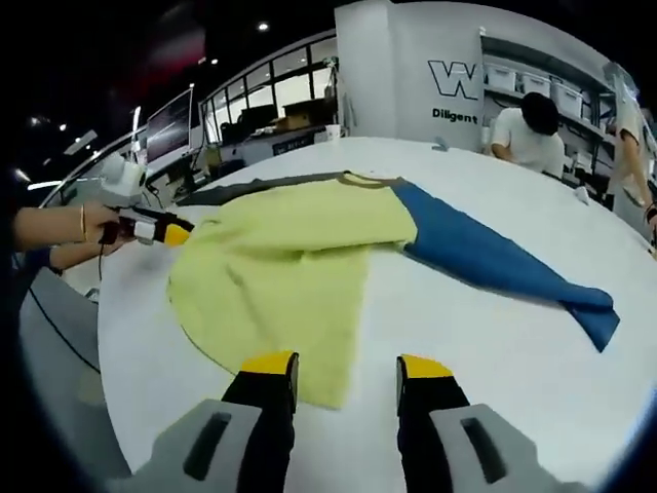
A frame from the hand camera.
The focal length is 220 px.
Please report the distance between the lens and pixel <491, 336>. Report lengths in centimeters.
=> 13.4 centimeters
depth of the bench at pixel <493, 339>
Report lengths in centimeters.
=> 13.2 centimeters
Can you tell how far pixel <207, 372> is from the camera in centimeters?
=> 12.9 centimeters
The bench at pixel <493, 339> to pixel <291, 320>, how far in centimeters?
=> 16.3 centimeters
What is the distance between the camera and pixel <182, 130> in centimeters?
=> 51.7 centimeters
